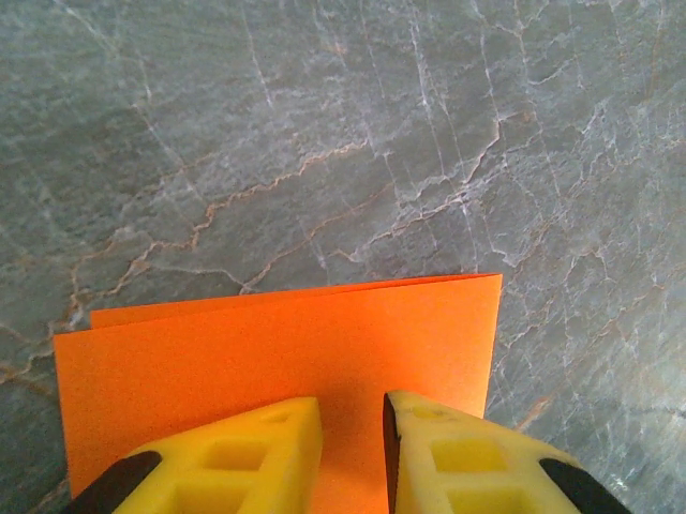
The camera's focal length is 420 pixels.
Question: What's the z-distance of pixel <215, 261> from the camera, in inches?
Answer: About 3.0 in.

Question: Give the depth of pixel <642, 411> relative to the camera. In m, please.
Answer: About 0.191 m.

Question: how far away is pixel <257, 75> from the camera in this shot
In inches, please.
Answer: About 2.9 in.

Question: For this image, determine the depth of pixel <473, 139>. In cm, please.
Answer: About 10.5 cm.

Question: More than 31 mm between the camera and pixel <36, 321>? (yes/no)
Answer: Yes.

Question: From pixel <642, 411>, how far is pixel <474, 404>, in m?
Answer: About 0.126 m.

